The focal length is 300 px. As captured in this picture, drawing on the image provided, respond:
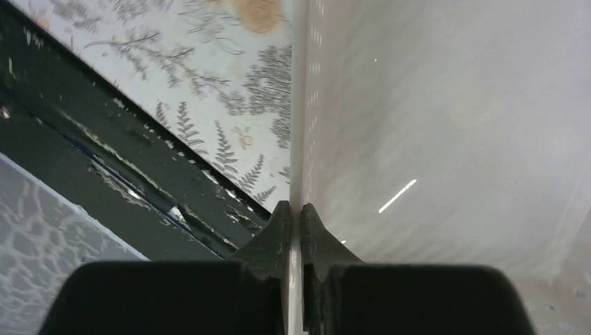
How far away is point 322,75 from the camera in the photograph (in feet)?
0.641

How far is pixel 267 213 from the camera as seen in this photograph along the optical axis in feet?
0.838

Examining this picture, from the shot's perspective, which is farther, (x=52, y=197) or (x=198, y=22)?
(x=52, y=197)

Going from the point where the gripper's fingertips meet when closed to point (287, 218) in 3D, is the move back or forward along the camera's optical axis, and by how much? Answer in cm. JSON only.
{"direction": "back", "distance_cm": 3.4}

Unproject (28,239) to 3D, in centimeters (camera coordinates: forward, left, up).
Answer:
(30.9, 28.0, -7.1)

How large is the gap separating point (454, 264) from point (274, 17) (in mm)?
223

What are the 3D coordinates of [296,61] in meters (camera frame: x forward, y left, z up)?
(0.203, 0.001, 0.074)

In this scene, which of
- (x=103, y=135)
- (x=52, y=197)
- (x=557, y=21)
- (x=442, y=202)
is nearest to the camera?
(x=557, y=21)

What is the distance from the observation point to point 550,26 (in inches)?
6.79

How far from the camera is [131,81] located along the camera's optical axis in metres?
0.228

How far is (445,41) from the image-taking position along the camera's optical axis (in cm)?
18.1

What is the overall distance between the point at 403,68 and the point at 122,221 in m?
0.273

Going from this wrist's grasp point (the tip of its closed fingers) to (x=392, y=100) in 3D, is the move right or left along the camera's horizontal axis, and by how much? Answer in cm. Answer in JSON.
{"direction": "right", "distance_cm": 6.2}

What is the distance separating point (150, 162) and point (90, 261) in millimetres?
145

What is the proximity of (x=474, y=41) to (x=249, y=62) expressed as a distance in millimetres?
143

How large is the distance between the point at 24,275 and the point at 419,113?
0.435 metres

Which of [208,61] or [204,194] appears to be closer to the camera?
[208,61]

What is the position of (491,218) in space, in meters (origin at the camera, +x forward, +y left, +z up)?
(0.219, -0.142, -0.035)

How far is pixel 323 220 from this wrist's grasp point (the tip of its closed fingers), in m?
0.085

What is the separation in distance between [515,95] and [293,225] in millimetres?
171

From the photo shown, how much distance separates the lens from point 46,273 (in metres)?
0.326

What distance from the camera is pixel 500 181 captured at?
20.9cm

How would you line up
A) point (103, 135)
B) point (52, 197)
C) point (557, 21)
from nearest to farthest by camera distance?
1. point (557, 21)
2. point (103, 135)
3. point (52, 197)

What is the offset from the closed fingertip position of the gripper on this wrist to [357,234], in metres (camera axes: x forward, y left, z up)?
(0.083, -0.047, -0.030)

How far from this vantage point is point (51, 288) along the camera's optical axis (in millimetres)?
335

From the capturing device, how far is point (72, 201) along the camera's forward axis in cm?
28.0

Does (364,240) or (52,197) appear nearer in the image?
(364,240)
